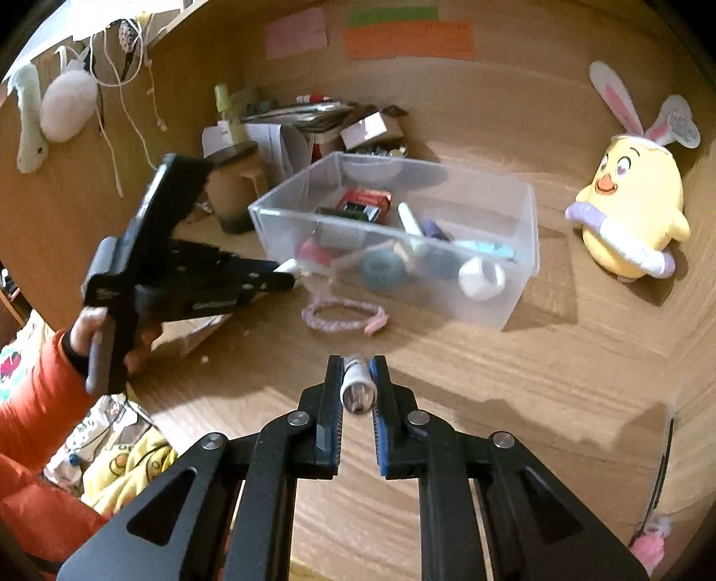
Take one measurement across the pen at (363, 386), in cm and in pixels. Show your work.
Real size ≈ 1.3 cm
Endpoints: (342, 383), (376, 388)
Apparent size = √((376 − 342)² + (388 − 383)²) = 34 px
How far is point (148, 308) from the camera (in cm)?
13.6
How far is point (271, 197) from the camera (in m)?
0.267
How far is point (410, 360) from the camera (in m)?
0.205
